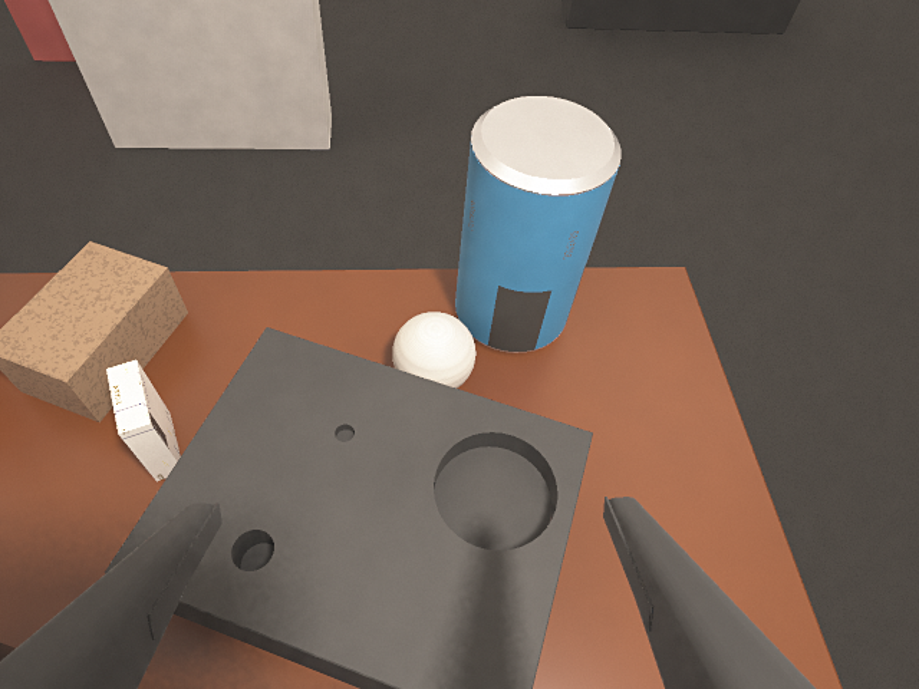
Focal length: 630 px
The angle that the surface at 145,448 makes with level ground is 90 degrees.
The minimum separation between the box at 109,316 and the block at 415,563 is 3 inches.
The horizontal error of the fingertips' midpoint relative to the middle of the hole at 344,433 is 3 inches.
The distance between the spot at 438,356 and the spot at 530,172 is 4 inches.
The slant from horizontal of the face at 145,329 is 90 degrees.
